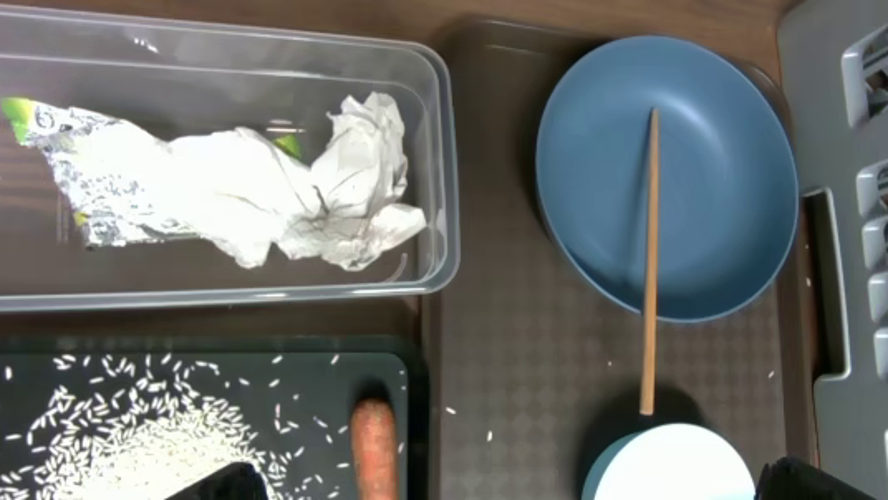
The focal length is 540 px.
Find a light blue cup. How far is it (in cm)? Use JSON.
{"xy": [668, 489], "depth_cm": 39.1}
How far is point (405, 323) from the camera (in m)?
0.360
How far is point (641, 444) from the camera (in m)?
0.361
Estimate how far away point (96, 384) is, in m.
0.313
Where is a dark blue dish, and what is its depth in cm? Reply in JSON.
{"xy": [728, 168], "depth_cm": 42.6}
